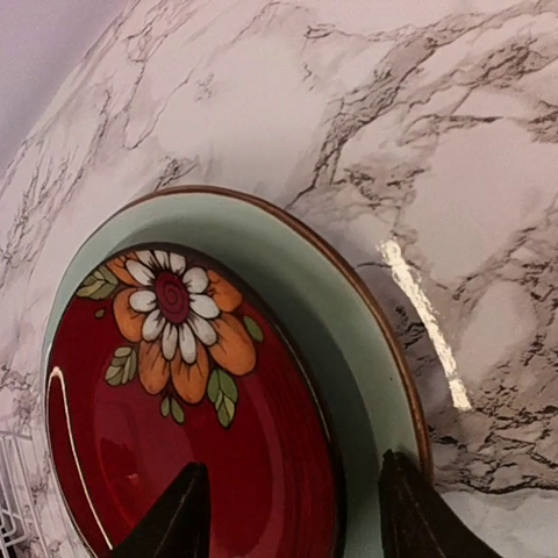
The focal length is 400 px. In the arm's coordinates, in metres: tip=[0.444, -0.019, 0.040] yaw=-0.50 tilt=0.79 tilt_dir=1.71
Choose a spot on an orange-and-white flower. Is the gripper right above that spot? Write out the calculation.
Orange-and-white flower: at (188, 378)
Spot straight below the gripper: (308, 470)
Offset right in the image ≈ -0.051 m
Offset up in the image ≈ 0.022 m
Image right, in the arm's axes = (cos(yaw), sin(yaw)) = (cos(-0.50), sin(-0.50)) = (0.878, -0.479)
Image up, in the arm's axes = (-sin(yaw), cos(yaw)) = (0.479, 0.878)
Move = offset right × image right + offset up × image up = -0.051 × (0.878, -0.479) + 0.022 × (0.479, 0.878) = (-0.034, 0.044) m
Target = tip + move = (0.444, -0.019) + (-0.034, 0.044) = (0.410, 0.025) m
Distance to move = √((-0.034)² + 0.044²) = 0.056 m
Lined up (within 0.02 m)? 0.056 ≥ 0.02, so no
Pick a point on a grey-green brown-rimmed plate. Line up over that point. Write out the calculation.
Grey-green brown-rimmed plate: at (316, 305)
Spot straight below the gripper: (308, 470)
Offset right in the image ≈ 0.003 m
Offset up in the image ≈ 0.045 m
Image right, in the arm's axes = (cos(yaw), sin(yaw)) = (cos(-0.50), sin(-0.50)) = (0.878, -0.479)
Image up, in the arm's axes = (-sin(yaw), cos(yaw)) = (0.479, 0.878)
Move = offset right × image right + offset up × image up = 0.003 × (0.878, -0.479) + 0.045 × (0.479, 0.878) = (0.024, 0.038) m
Target = tip + move = (0.444, -0.019) + (0.024, 0.038) = (0.468, 0.019) m
Distance to move = √(0.024² + 0.038²) = 0.045 m
Lined up before the move (within 0.02 m)? 0.045 ≥ 0.02, so no
